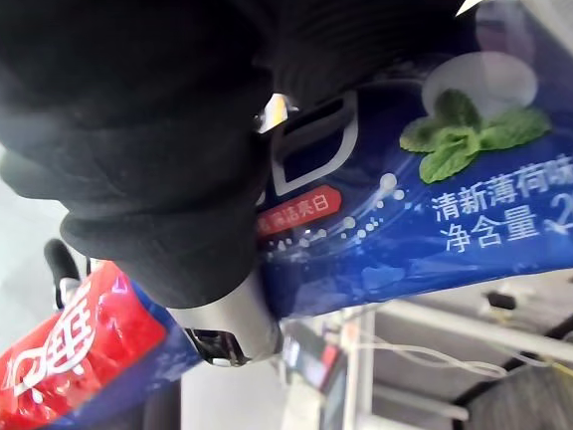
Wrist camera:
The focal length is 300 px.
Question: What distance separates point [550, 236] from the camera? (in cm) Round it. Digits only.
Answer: 7

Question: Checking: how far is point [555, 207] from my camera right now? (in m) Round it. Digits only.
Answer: 0.07

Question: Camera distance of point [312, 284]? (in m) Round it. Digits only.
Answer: 0.09

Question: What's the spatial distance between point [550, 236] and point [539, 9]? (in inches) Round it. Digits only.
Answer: 2

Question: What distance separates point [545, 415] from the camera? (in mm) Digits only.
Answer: 931

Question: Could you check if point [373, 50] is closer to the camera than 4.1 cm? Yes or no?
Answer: no

